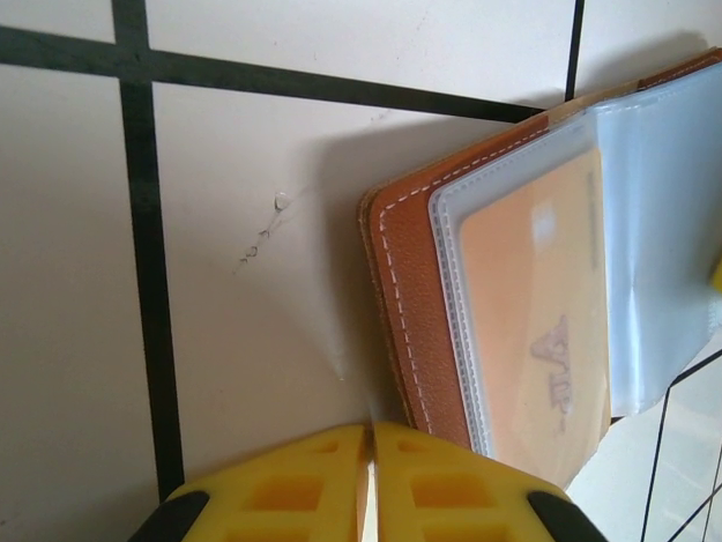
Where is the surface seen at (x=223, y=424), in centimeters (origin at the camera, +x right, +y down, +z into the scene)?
(-2.2, 2.5, 7.4)

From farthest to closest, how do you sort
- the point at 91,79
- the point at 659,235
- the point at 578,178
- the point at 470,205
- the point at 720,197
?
1. the point at 720,197
2. the point at 659,235
3. the point at 578,178
4. the point at 470,205
5. the point at 91,79

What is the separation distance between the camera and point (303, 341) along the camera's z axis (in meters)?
0.080

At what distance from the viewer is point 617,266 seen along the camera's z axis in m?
0.120

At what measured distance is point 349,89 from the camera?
77mm

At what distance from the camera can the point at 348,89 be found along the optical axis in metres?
0.076

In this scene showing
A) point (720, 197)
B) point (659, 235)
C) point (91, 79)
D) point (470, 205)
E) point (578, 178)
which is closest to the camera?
point (91, 79)

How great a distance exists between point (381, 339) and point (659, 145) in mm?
93

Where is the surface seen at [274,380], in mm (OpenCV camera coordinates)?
(-15, 19, 78)

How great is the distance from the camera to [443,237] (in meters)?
0.076

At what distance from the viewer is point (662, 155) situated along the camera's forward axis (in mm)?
122

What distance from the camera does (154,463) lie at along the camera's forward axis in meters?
0.068

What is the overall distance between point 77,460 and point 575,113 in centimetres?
11.5

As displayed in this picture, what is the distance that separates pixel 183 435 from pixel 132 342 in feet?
0.057

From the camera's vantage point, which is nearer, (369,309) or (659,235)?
(369,309)

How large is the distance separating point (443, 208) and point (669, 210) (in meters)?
0.092

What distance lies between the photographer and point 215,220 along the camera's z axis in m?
0.067

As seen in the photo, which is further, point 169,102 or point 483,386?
point 483,386

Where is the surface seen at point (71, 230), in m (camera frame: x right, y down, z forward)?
(-0.036, -0.005, 0.057)

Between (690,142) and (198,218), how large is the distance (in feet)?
0.450

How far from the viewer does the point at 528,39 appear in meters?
0.101

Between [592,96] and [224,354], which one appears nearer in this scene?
[224,354]

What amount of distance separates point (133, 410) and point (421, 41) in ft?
0.257
